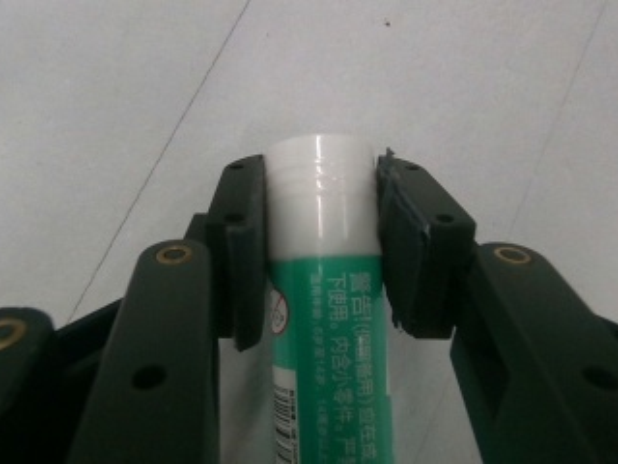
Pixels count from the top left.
Operator: Does the white cap at pixel (323,205) sit beyond the 60 millimetres mark from the camera? Write 1 for yes and 0 for no.
Robot: 1
Operator: Length of the straight line joining the point at (0,252) and the white cap at pixel (323,205)?
Robot: 84 millimetres
Operator: What's the distance from my viewpoint to the point at (505,136)?
Robot: 117 millimetres
Operator: Estimate the camera's range to the point at (296,401).
Robot: 78 millimetres
Operator: Is the separation between the point at (0,252) and the camera under 50 millimetres? Write 1 for yes and 0 for no.
Robot: 0
